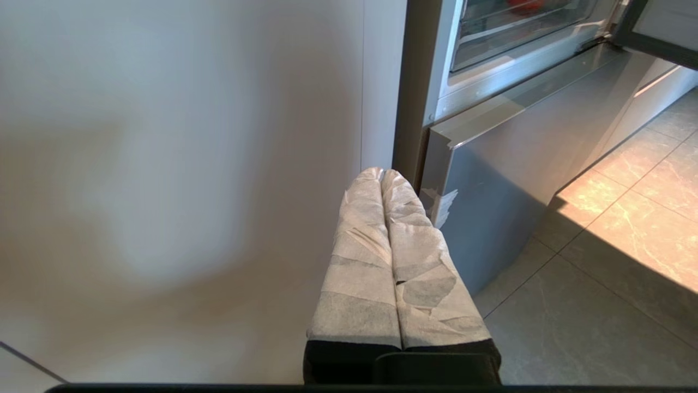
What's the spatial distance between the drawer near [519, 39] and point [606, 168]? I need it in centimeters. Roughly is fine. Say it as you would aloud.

One hundred thirty-four centimetres

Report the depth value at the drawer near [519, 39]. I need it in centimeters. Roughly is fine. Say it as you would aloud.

Sixty-five centimetres

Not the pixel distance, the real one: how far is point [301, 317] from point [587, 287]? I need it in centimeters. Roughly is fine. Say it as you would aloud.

One hundred six centimetres

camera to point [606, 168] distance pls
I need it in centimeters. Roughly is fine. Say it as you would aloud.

One hundred sixty-three centimetres

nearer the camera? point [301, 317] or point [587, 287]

Point [301, 317]

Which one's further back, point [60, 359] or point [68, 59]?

Point [60, 359]

